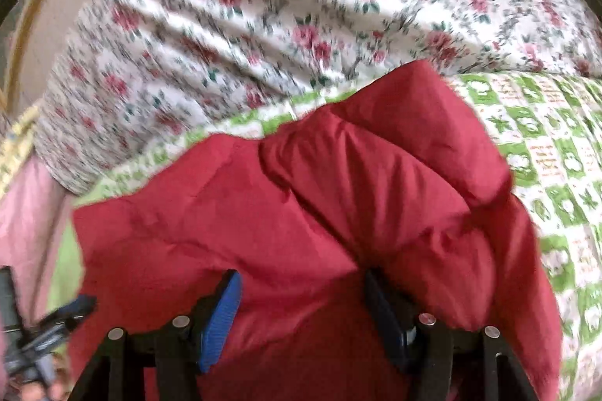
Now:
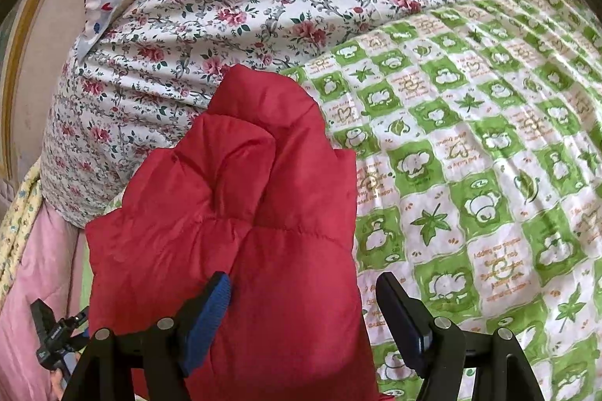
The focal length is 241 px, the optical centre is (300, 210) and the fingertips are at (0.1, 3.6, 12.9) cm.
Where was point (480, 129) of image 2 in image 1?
[597, 235]
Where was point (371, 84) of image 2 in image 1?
[510, 141]
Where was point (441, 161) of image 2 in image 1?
[574, 264]
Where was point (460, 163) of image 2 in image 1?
[585, 270]
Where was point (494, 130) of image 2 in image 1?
out of view
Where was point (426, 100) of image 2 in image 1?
[558, 183]
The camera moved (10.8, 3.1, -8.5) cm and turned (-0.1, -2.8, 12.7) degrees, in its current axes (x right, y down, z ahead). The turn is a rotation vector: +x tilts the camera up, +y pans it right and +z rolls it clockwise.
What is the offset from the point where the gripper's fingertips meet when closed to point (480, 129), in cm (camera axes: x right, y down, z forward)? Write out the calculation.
Same point in image 1: (597, 235)
Lens distortion: too large to triangulate
Depth ≈ 14.7 cm
Right of the camera ≈ 14.6 cm
Down from the camera ≈ -6.6 cm
Offset = (right, down, depth) − fingertips = (14.6, -6.6, 14.7) − (0.1, 3.6, 12.9) = (14.5, -10.2, 1.8) cm
Between the fingers? no
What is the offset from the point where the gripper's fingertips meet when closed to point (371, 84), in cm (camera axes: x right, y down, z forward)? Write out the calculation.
Same point in image 1: (510, 141)
Lens distortion: too large to triangulate
Depth ≈ 22.9 cm
Right of the camera ≈ 7.7 cm
Down from the camera ≈ -13.8 cm
Offset = (right, down, depth) − fingertips = (7.7, -13.8, 22.9) − (0.1, 3.6, 12.9) = (7.6, -17.4, 10.0) cm
Between the fingers? no
